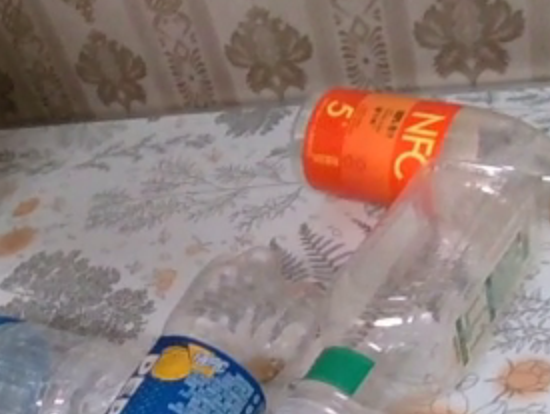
(1) How far is the surface at (x=7, y=169) from where the picture was taken?
Solution: 62.1 cm
(2) Checking: how far is the surface at (x=47, y=297) from my camera right now?
Solution: 47.4 cm
(3) Of the surface at (x=313, y=347) and the surface at (x=207, y=389), which lies nearer to the camera?
Solution: The surface at (x=207, y=389)
